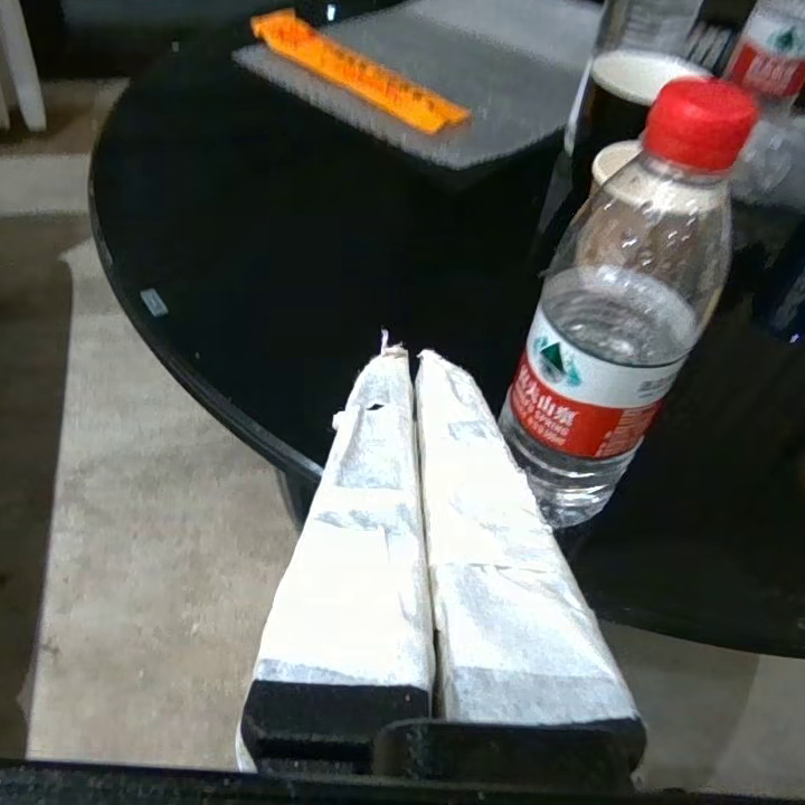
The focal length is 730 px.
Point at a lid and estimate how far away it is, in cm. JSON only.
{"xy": [706, 113], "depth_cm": 22.7}
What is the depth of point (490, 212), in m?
0.576
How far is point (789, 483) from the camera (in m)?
0.402
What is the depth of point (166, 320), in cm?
46.1
